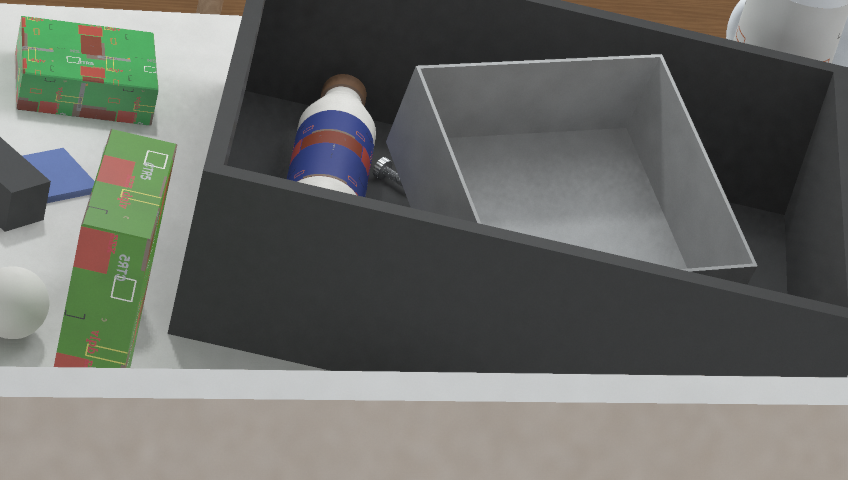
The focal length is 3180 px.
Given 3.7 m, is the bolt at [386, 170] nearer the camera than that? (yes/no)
yes
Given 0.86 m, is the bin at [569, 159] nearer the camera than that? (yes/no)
no
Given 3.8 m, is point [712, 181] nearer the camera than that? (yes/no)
yes
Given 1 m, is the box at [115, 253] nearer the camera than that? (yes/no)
no
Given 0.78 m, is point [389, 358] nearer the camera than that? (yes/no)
no
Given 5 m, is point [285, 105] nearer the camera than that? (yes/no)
yes
